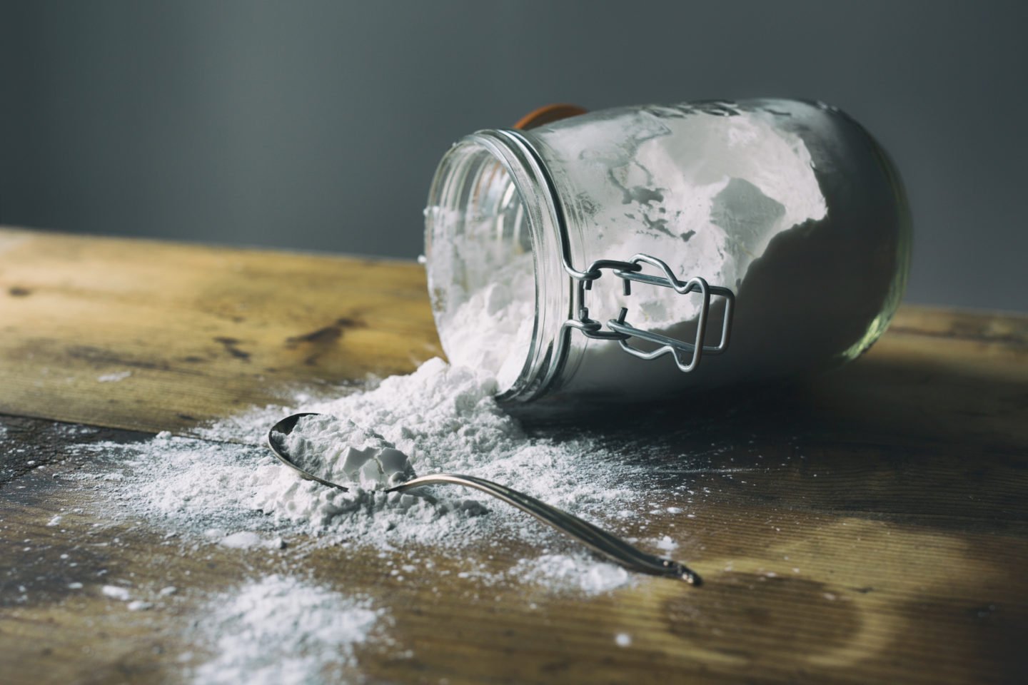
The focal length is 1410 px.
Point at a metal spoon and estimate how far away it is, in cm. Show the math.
Location: (523, 504)
Edges: (270, 430), (699, 579)
Apparent span = √((699 − 270)² + (579 − 430)²) = 454 px
True span ≈ 13.0 cm
Depth = focal length × true span / apparent span = 1410 × 13.0 / 454 = 40.4 cm
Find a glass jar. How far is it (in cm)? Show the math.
Location: (664, 247)
Edges: (430, 268), (906, 227)
Apparent span = √((906 − 430)² + (268 − 227)²) = 478 px
True span ≈ 16.0 cm
Depth = focal length × true span / apparent span = 1410 × 16.0 / 478 = 47.2 cm
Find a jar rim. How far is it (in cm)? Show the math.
Location: (540, 238)
Edges: (486, 130), (554, 382)
Apparent span = √((554 − 486)² + (382 − 130)²) = 261 px
True span ≈ 8.6 cm
Depth = focal length × true span / apparent span = 1410 × 8.6 / 261 = 46.5 cm
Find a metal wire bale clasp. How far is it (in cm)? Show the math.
Location: (628, 331)
Edges: (577, 290), (729, 333)
Apparent span = √((729 − 577)² + (333 − 290)²) = 158 px
True span ≈ 4.8 cm
Depth = focal length × true span / apparent span = 1410 × 4.8 / 158 = 42.8 cm
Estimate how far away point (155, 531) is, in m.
0.415
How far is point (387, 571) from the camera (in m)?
0.397
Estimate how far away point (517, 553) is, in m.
0.407
